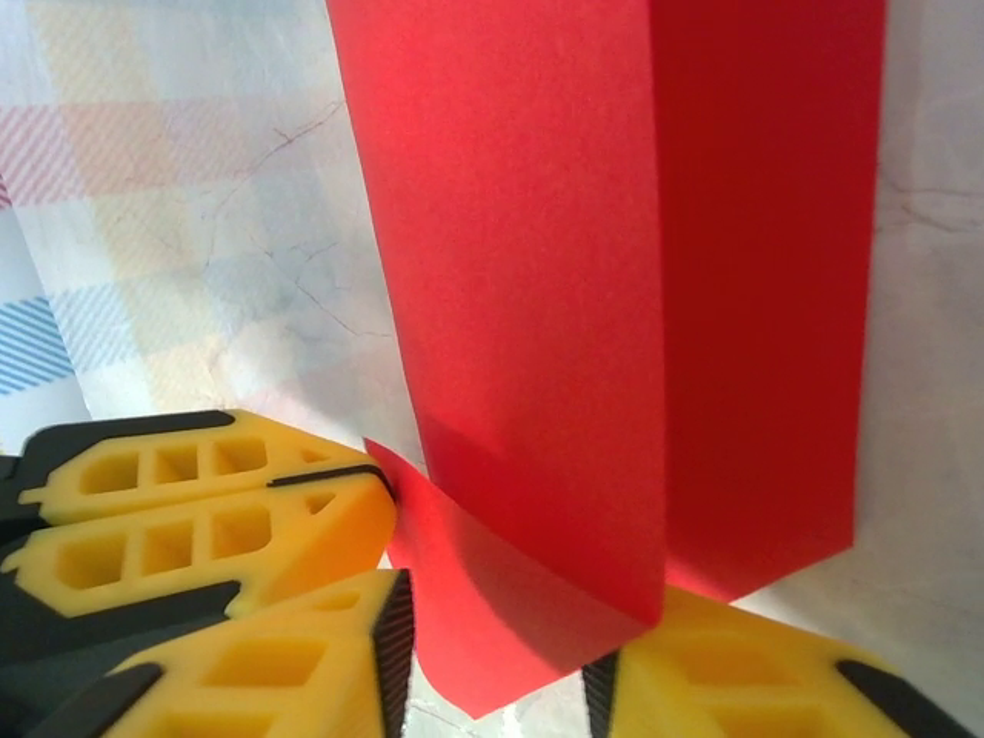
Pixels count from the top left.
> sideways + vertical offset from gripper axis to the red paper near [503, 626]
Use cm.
0.2 centimeters to the right / 0.9 centimeters down
